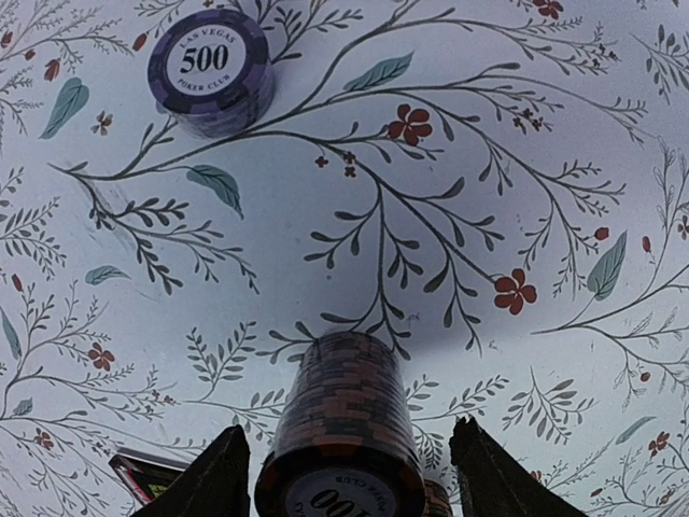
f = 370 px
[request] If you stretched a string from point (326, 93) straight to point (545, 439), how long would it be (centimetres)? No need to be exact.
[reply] 18
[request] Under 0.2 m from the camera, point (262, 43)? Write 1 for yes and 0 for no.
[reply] 1
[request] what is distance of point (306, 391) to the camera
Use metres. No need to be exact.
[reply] 0.10
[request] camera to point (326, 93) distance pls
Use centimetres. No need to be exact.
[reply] 12
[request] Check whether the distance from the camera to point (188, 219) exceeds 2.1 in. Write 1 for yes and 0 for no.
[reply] 1
